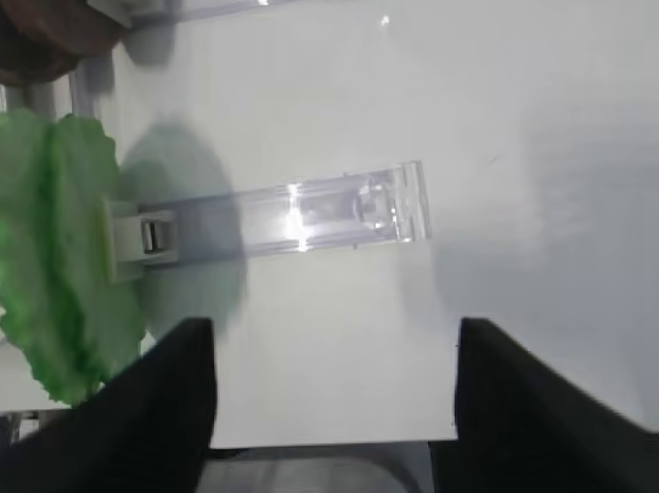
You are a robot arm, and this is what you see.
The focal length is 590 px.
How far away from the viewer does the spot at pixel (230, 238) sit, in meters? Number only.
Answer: 0.305
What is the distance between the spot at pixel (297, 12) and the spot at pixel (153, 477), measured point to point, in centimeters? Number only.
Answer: 25.5
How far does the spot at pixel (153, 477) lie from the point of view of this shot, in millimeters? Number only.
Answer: 89
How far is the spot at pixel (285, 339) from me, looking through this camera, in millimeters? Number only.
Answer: 302
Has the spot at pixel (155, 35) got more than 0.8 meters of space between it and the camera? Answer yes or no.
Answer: no
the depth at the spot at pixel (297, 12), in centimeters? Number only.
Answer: 29.5
